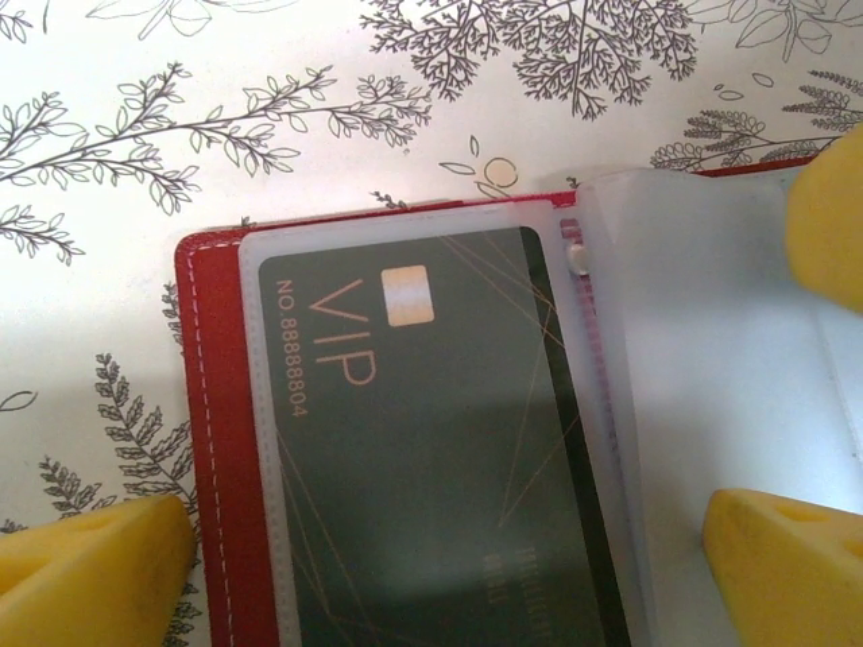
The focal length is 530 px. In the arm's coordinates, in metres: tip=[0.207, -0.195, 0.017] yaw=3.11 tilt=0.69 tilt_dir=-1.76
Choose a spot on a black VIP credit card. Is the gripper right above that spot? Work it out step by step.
Black VIP credit card: pixel (418, 445)
Where the gripper would land: (446, 516)
Gap right in the picture ≈ -0.005 m
Gap up in the picture ≈ 0.012 m
Picture right, in the arm's axes = (cos(yaw), sin(yaw)) = (cos(3.11), sin(3.11)) = (-1.000, 0.032)
Picture up, in the arm's axes = (-sin(yaw), cos(yaw)) = (-0.032, -1.000)
Move = gap right × picture right + gap up × picture up = -0.005 × (-1.000, 0.032) + 0.012 × (-0.032, -1.000) = (0.005, -0.012) m
Target = tip + move = (0.207, -0.195) + (0.005, -0.012) = (0.212, -0.207) m
Length of the move = √(0.005² + (-0.012)²) = 0.013 m
Lined up (within 0.02 m)? 0.013 < 0.02, so yes
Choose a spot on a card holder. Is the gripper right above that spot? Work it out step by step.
Card holder: pixel (216, 445)
Where the gripper would land: (446, 516)
Gap right in the picture ≈ -0.041 m
Gap up in the picture ≈ 0.013 m
Picture right, in the arm's axes = (cos(yaw), sin(yaw)) = (cos(3.11), sin(3.11)) = (-1.000, 0.032)
Picture up, in the arm's axes = (-sin(yaw), cos(yaw)) = (-0.032, -1.000)
Move = gap right × picture right + gap up × picture up = -0.041 × (-1.000, 0.032) + 0.013 × (-0.032, -1.000) = (0.041, -0.014) m
Target = tip + move = (0.207, -0.195) + (0.041, -0.014) = (0.248, -0.209) m
Length of the move = √(0.041² + (-0.014)²) = 0.043 m
Lined up (within 0.02 m)? 0.043 ≥ 0.02, so no
